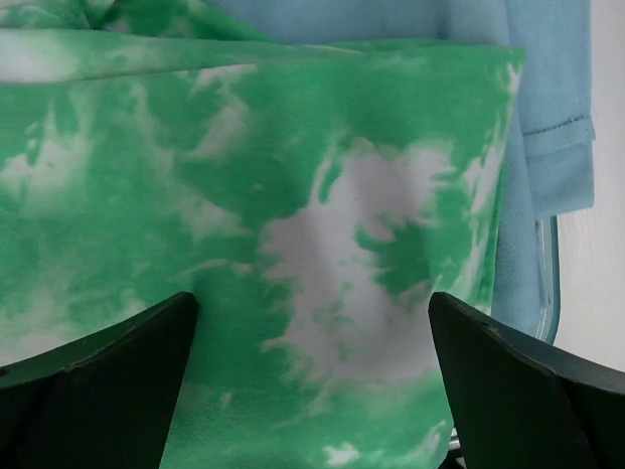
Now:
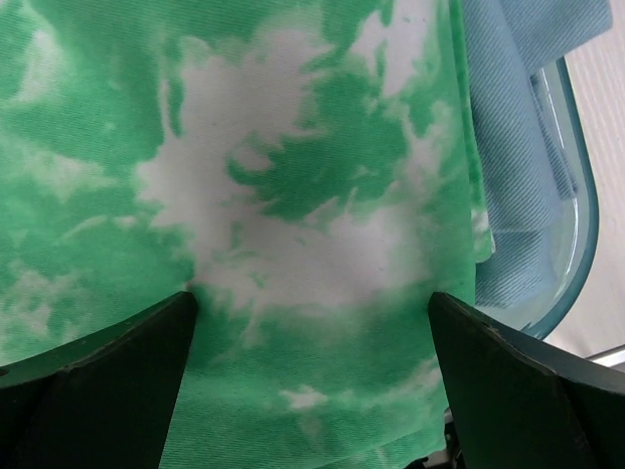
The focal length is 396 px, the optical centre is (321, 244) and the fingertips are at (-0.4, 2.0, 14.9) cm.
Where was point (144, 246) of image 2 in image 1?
[249, 294]
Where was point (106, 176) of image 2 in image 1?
[240, 226]
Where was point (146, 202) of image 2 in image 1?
[267, 254]
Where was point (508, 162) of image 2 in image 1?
[513, 276]
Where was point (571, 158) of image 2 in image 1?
[548, 282]
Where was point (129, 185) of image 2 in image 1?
[257, 237]
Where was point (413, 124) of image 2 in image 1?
[476, 235]
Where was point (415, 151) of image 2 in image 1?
[473, 255]
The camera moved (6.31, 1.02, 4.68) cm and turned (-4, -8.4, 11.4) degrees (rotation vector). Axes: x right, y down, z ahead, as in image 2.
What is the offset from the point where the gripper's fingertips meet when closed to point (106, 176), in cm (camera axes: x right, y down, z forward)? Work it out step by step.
Same point in image 1: (240, 226)
Lens distortion: small
Corrected for the turn = (240, 226) rotated by (4, 8.4, -11.4) degrees = (294, 209)
Parallax in x = 294 - 106 = 188 px
Pixels from centre = 294 - 321 = -27 px
Depth = (focal length · move right - pixels from centre · move ahead) / parallax = (396 · 6.31 - (-27) · 4.68) / 188 = (2498.76 - (-126.36)) / 188 = 2625.12 / 188 = 14.0 cm
Right of the camera = (x - centre x) · depth / focal length = (106 - 321) · 14.0 / 396 = -7.6 cm
Down from the camera = (y - centre y) · depth / focal length = (176 - 244) · 14.0 / 396 = -2.4 cm
From the fingertips = (right, down, depth) - fingertips = (-7.6, -2.4, 14.0) - (-0.4, 2.0, 14.9) = (-7.2, -4.4, -0.9) cm
Would closing now pinch that exact spot? no
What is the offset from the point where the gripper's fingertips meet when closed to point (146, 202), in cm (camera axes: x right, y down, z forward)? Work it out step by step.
Same point in image 1: (267, 254)
Lens distortion: small
Corrected for the turn = (267, 254) rotated by (4, 8.4, -11.4) degrees = (325, 231)
Parallax in x = 325 - 146 = 179 px
Pixels from centre = 325 - 321 = 4 px
Depth = (focal length · move right - pixels from centre · move ahead) / parallax = (396 · 6.31 - 4 · 4.68) / 179 = (2498.76 - 18.72) / 179 = 2480.04 / 179 = 13.9 cm
Right of the camera = (x - centre x) · depth / focal length = (146 - 321) · 13.9 / 396 = -6.1 cm
Down from the camera = (y - centre y) · depth / focal length = (202 - 244) · 13.9 / 396 = -1.5 cm
From the fingertips = (right, down, depth) - fingertips = (-6.1, -1.5, 13.9) - (-0.4, 2.0, 14.9) = (-5.7, -3.5, -1.0) cm
Would closing now pinch that exact spot? no
